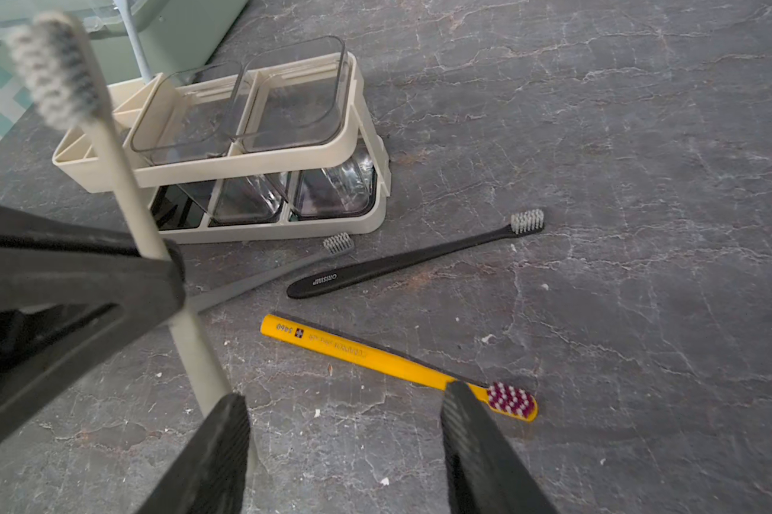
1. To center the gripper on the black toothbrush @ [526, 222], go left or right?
right
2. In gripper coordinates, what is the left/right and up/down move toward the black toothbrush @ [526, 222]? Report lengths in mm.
122 millimetres to the right, 42 millimetres down
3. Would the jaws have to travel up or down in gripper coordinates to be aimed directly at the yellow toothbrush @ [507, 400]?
down
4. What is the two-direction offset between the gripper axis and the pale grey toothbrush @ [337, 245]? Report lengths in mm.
2 millimetres to the left, 76 millimetres down
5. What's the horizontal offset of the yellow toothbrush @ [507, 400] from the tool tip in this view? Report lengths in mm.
89 millimetres to the right
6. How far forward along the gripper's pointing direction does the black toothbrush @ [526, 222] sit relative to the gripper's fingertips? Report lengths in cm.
16.4 centimetres
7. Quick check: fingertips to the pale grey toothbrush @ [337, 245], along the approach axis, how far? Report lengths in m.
0.192 metres
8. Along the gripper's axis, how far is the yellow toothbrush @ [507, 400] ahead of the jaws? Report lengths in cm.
8.3 centimetres
